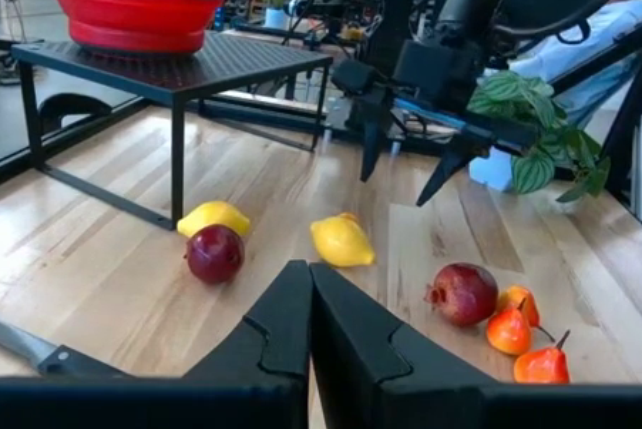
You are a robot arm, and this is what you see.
1. camera to the fruit @ x=461, y=294 distance pls
a) 37 inches
b) 9 inches
c) 23 inches
d) 14 inches
d
2. camera to the yellow lemon @ x=340, y=241 distance pls
a) 16 inches
b) 32 inches
a
3. Width of the yellow lemon @ x=340, y=241 please. Measure in inches. Roughly is fine.
2 inches
